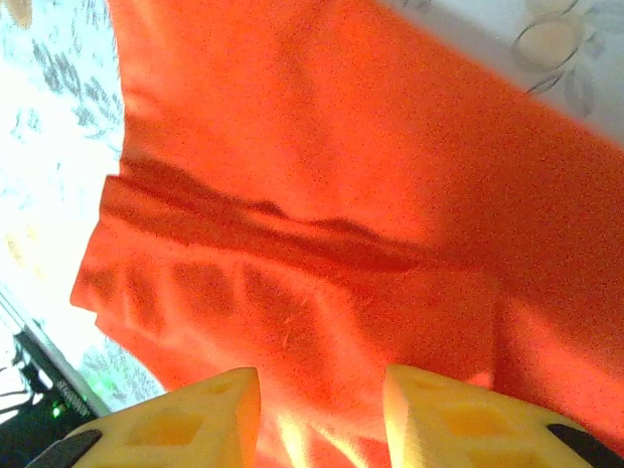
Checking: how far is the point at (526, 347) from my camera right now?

0.101 metres.

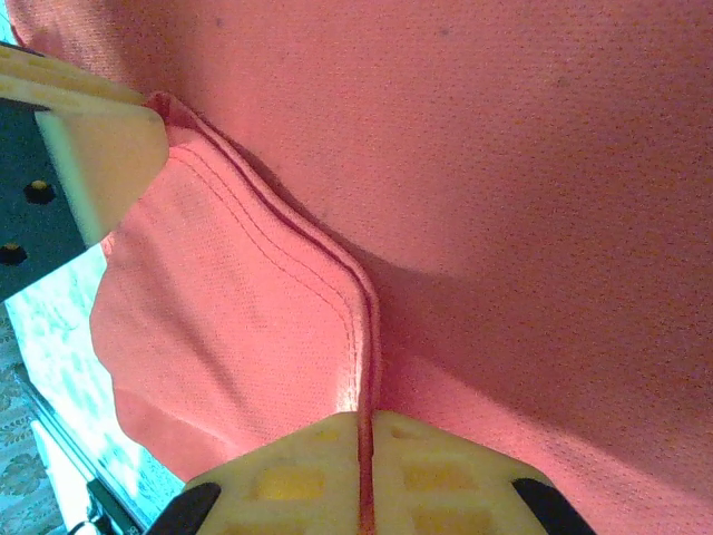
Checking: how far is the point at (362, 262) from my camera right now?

0.113 metres.

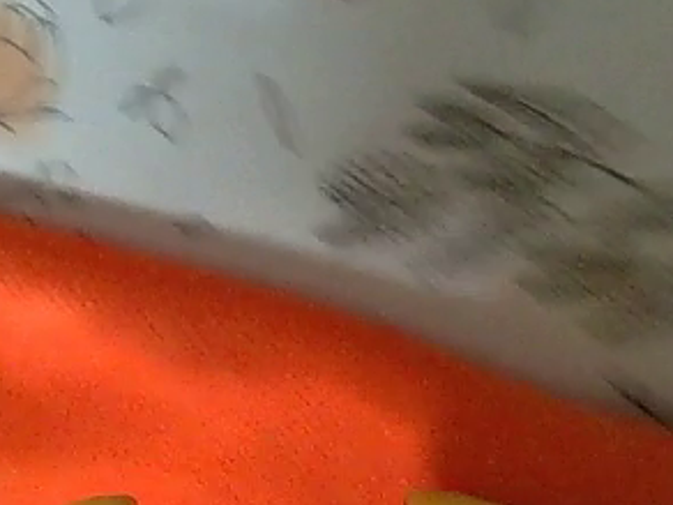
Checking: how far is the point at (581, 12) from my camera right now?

0.078 metres.

